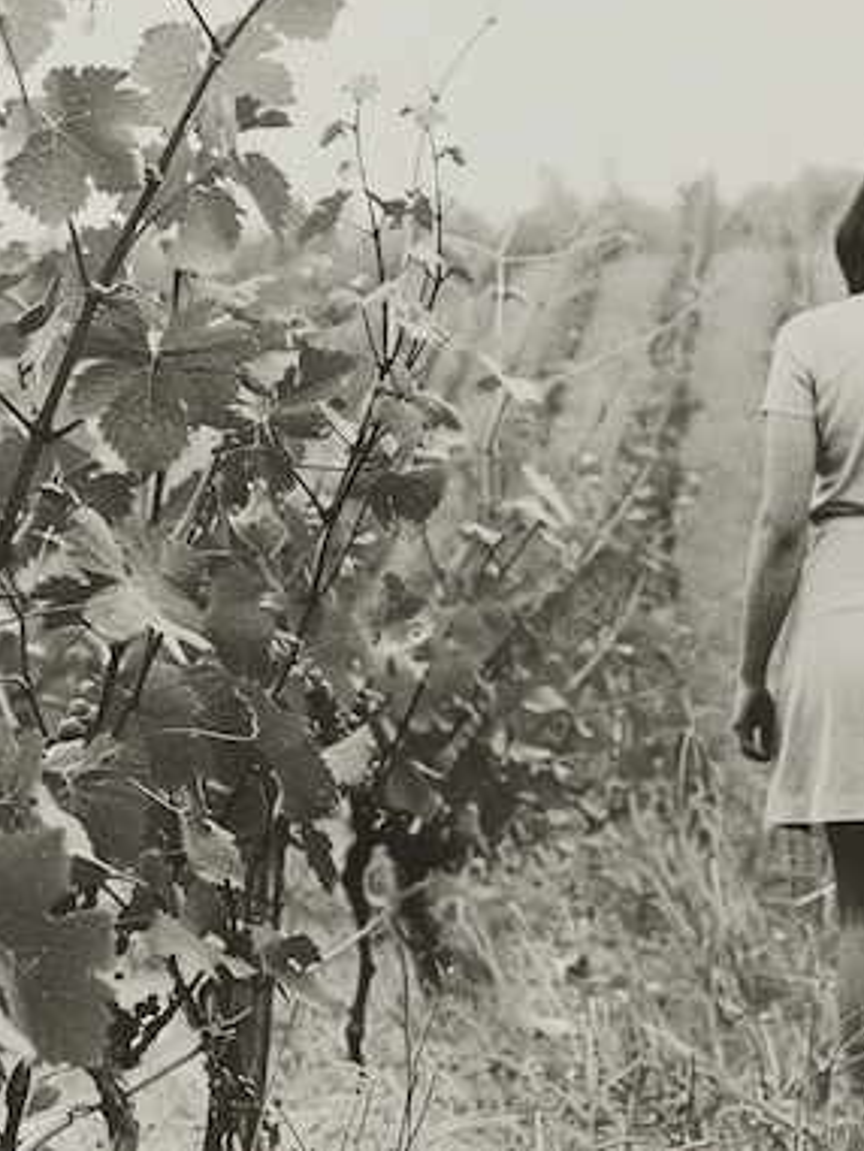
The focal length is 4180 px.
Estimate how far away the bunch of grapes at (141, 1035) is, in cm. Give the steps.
Edges: (168, 994), (115, 1065)
Physical size ≈ 9.9 cm
Size in the image = √((168 − 115)² + (1065 − 994)²) = 89 px
Distance = focal length × physical size / size in the image = 4180 × 9.9 / 89 = 465.0 cm
